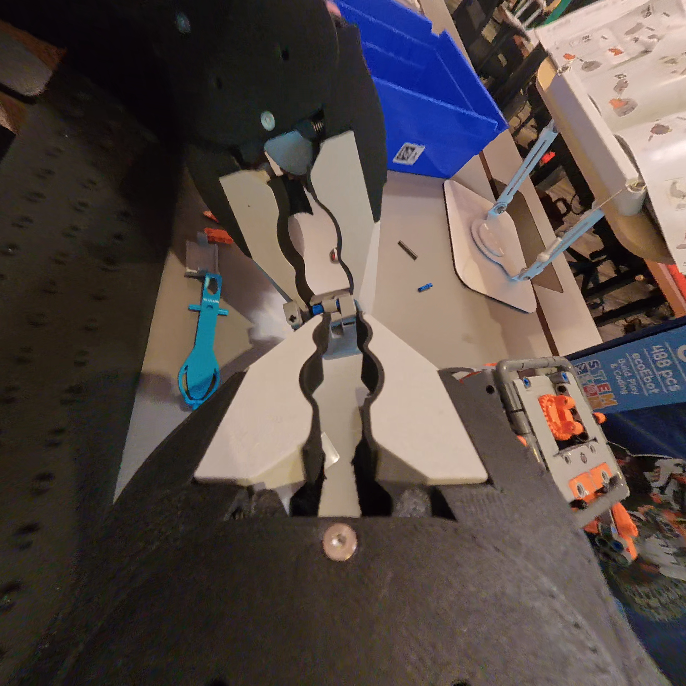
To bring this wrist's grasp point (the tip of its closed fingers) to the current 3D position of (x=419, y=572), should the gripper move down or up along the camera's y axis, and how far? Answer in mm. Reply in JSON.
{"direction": "down", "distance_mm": 52}

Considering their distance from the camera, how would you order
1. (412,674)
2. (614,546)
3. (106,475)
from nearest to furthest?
(412,674)
(106,475)
(614,546)

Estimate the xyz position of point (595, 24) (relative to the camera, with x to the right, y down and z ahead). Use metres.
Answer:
(0.319, -0.401, 0.363)

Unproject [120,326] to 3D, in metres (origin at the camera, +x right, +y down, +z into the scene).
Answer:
(-0.140, -0.011, 0.182)

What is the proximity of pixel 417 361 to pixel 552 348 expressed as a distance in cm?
44.4

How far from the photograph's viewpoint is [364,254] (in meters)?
0.155

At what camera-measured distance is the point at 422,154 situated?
412 mm

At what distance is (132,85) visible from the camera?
9.63 inches

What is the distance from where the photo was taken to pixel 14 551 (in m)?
0.129

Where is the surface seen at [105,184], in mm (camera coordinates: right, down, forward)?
(-173, -116, 210)

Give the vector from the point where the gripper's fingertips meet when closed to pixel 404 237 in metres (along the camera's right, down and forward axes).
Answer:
(0.081, -0.123, 0.225)

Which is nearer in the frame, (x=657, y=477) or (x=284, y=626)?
(x=284, y=626)

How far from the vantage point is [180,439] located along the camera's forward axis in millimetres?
71

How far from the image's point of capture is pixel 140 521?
55 mm

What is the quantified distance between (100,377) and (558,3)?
11.502 feet

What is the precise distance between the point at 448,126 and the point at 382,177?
0.335 meters

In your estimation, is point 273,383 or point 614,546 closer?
point 273,383

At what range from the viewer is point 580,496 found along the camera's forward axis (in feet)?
0.534

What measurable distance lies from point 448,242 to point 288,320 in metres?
0.340

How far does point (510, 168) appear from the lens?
644mm

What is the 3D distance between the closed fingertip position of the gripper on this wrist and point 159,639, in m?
0.129

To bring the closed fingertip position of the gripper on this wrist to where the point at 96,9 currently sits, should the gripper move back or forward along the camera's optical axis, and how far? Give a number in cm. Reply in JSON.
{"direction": "forward", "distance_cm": 4.6}

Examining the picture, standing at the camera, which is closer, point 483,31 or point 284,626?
point 284,626

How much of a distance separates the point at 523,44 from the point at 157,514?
3.094 metres

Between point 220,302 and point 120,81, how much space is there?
0.670 feet

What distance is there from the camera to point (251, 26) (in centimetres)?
10.9

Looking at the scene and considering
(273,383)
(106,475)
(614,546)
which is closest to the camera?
(273,383)
